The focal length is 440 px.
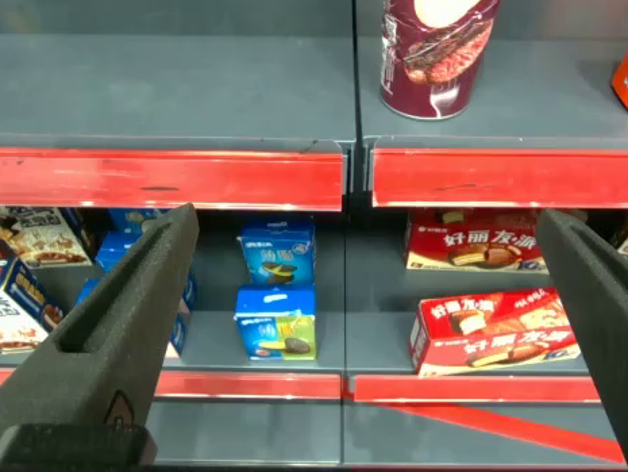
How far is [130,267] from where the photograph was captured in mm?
97

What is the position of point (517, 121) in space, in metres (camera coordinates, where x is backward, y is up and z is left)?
(-0.296, 0.079, -0.141)

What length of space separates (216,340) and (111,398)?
1.709 ft

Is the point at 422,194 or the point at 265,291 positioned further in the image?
the point at 265,291

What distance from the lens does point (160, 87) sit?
1.160ft

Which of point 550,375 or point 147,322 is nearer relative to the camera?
point 147,322

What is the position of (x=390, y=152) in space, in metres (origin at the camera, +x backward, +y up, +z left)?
(-0.293, 0.056, -0.052)

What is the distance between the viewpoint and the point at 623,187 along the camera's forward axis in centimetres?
27.9

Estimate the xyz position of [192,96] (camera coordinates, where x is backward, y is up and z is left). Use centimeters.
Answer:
(-34.5, 10.7, 9.3)

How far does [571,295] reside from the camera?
103mm

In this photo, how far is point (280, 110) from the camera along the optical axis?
13.35 inches

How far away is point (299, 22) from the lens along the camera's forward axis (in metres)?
0.42

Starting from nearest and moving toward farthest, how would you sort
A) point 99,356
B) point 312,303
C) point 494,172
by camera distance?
1. point 99,356
2. point 494,172
3. point 312,303

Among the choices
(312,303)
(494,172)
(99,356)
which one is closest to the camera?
(99,356)

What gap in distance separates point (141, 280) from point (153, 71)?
322 mm

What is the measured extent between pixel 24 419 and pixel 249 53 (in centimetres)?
36.9

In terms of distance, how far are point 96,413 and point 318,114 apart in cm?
29.1

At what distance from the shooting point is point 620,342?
0.08 meters

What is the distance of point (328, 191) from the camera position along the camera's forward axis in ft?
1.02

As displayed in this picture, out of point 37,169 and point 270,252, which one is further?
point 270,252

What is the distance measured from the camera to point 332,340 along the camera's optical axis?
0.57 meters

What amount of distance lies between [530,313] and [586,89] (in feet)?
0.88

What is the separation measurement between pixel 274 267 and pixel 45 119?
1.038 ft
